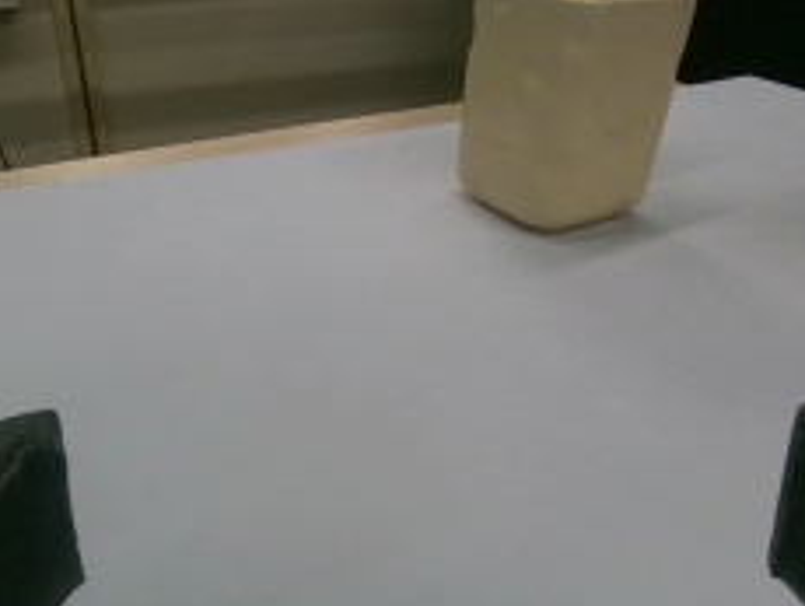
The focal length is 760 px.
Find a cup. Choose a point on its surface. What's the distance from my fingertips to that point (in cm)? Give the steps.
Where the fingertips would meet: at (412, 440), depth ≈ 11.4 cm
Cup: at (568, 103), depth ≈ 33.9 cm
Ahead = object depth − fingertip depth = 33.9 − 11.4 = 22.5 cm
Right of the fingertips ≈ 8.9 cm
Down from the fingertips ≈ -13.6 cm
Straight-line distance = √(ahead² + right² + down²) = √(22.5² + 8.9² + (-13.6)²) = 27.8 cm
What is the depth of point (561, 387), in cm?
27.9
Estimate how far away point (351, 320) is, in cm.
31.1
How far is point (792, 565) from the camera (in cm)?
9.2
